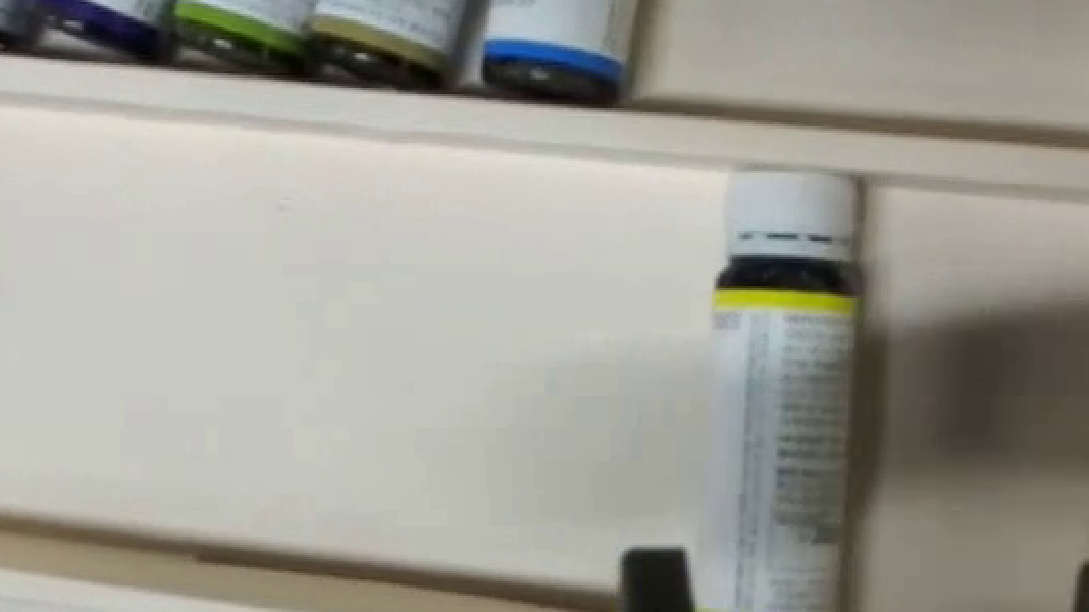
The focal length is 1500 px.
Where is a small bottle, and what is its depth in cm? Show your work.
Pixel: (784, 460)
Endpoints: (708, 413), (853, 422)
Apparent size = √((853 - 708)² + (422 - 413)²) = 145 px
Actual size ≈ 2.4 cm
Depth = focal length × actual size / apparent size = 1500 × 2.4 / 145 = 24.8 cm
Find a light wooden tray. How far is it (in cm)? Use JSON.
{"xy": [123, 570], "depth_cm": 27.1}
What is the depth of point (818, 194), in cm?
25.0
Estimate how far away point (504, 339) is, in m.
0.27
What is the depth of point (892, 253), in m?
0.26
